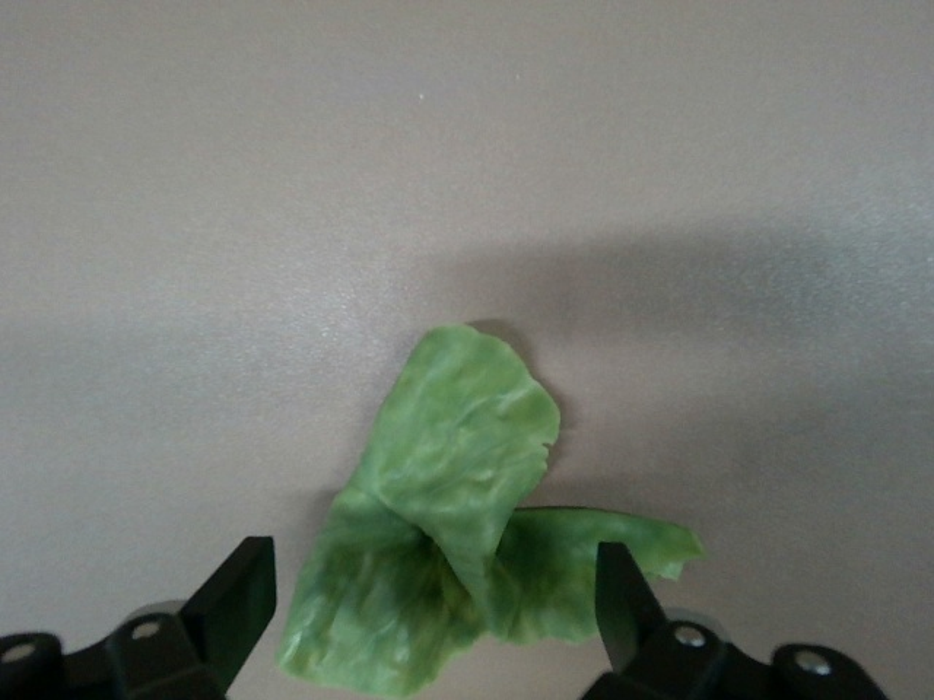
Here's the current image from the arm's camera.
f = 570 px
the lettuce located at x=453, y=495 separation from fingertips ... 0.9 in
